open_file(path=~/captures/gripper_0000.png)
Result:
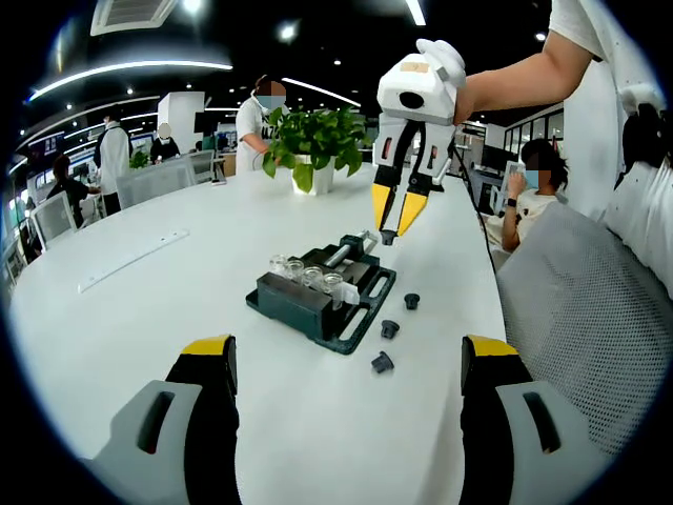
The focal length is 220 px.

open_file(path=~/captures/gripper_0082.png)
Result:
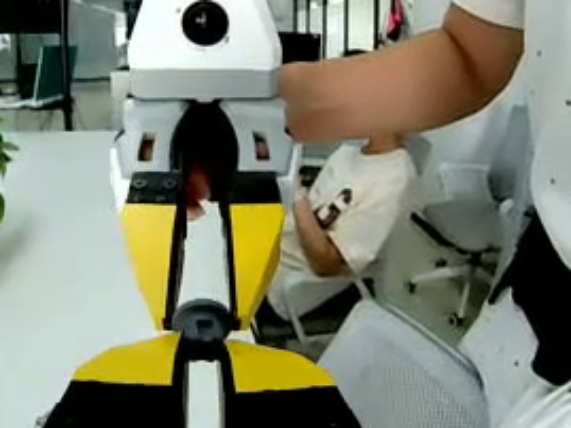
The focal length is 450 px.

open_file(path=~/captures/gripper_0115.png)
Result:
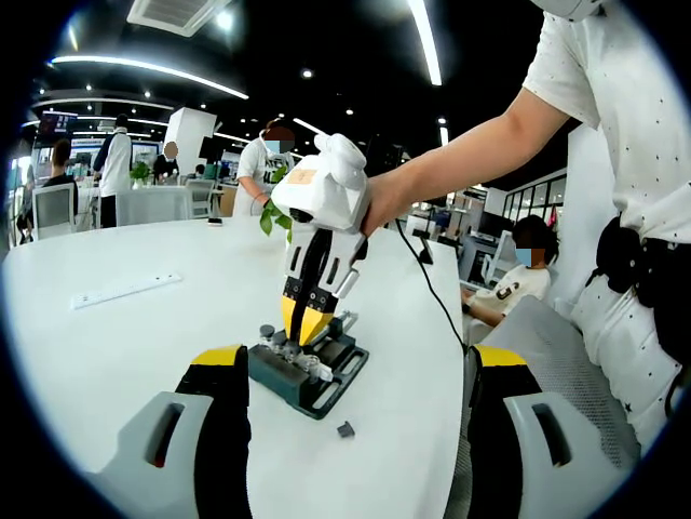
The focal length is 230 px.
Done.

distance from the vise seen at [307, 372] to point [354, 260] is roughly 5 inches
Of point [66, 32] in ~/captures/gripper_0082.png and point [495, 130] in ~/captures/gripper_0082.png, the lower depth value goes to point [66, 32] in ~/captures/gripper_0082.png.
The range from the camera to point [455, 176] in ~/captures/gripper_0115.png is 10 inches.
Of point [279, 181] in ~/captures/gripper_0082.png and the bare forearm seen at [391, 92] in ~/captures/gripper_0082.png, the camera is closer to point [279, 181] in ~/captures/gripper_0082.png.
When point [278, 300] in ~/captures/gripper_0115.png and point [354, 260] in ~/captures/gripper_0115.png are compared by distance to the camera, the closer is point [354, 260] in ~/captures/gripper_0115.png.
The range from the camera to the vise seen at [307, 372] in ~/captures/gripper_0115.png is 9 inches.
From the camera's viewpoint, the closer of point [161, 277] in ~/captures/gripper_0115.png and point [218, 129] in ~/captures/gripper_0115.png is point [161, 277] in ~/captures/gripper_0115.png.
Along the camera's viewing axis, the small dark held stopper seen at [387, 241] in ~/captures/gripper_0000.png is 9 inches out.
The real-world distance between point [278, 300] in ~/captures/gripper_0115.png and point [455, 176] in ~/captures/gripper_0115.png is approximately 16 inches.
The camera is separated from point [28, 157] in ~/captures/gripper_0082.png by 50 inches.
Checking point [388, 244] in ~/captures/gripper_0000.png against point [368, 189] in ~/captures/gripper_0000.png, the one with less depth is point [388, 244] in ~/captures/gripper_0000.png.
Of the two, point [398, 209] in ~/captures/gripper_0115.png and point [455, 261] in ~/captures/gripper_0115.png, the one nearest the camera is point [398, 209] in ~/captures/gripper_0115.png.
